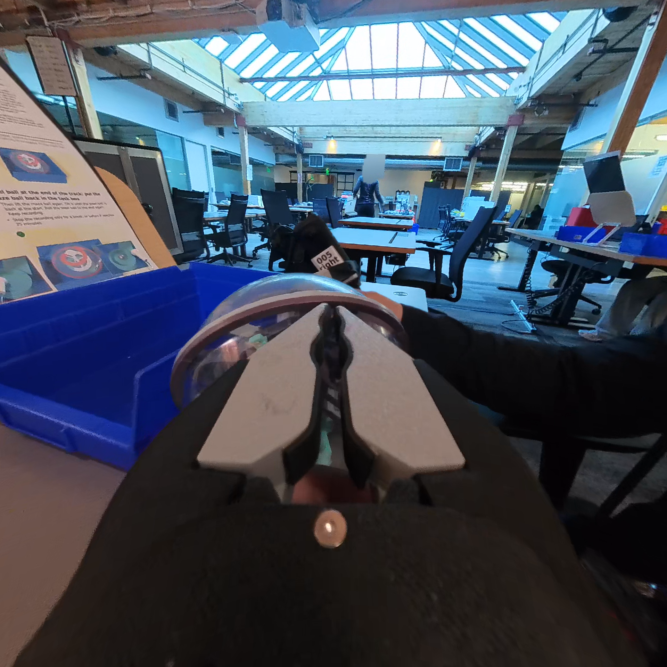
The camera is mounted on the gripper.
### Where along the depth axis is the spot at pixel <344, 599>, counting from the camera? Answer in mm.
It's about 42 millimetres away.

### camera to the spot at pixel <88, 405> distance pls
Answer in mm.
289 millimetres, roughly.

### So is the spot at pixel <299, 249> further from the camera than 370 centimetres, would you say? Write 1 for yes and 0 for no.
0

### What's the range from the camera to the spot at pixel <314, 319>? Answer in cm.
Estimated at 11.6 centimetres.

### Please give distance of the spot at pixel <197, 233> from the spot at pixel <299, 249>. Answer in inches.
Around 56.0 inches.

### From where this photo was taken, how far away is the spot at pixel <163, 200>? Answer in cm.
The camera is 88.2 centimetres from the spot at pixel <163, 200>.

